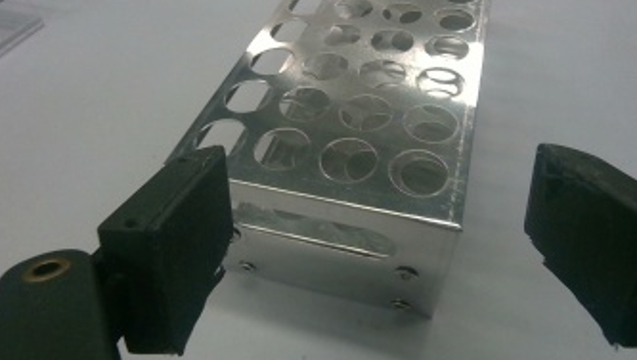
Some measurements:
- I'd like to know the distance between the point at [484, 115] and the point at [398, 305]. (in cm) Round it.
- 14 centimetres
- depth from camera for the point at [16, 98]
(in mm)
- 305 millimetres
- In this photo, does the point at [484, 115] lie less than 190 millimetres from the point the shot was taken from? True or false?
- False
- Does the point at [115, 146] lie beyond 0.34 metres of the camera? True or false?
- False
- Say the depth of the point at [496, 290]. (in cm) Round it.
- 18 centimetres
